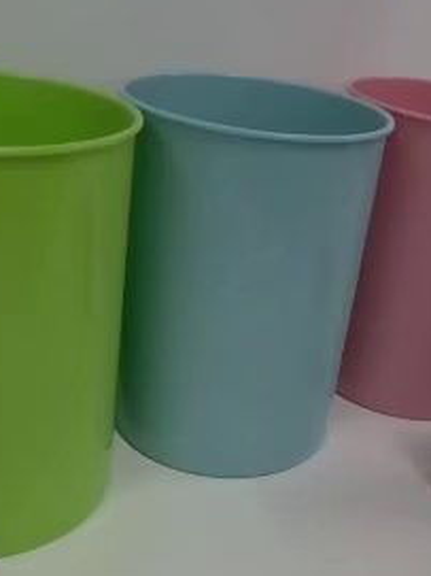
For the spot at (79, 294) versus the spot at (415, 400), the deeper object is the spot at (415, 400).
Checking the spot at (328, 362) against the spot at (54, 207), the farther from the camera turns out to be the spot at (328, 362).
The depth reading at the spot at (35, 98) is 19.5 inches.
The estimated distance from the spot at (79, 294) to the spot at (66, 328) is 0.7 inches.
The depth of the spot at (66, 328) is 16.1 inches.
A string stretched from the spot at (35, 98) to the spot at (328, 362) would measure 9.2 inches.
